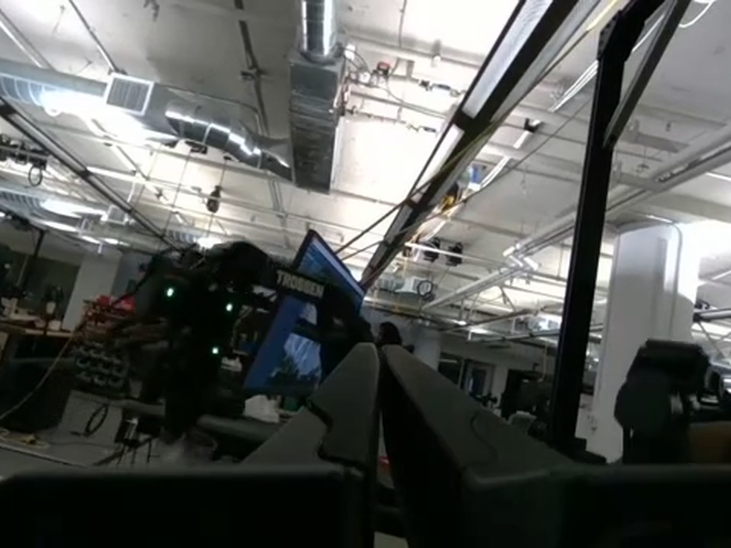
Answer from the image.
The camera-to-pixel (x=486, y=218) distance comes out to 4.6 meters.
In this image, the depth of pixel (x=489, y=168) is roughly 3.8 meters.
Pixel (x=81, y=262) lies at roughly 4.9 meters from the camera.
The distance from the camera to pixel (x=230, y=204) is 5.4 meters.
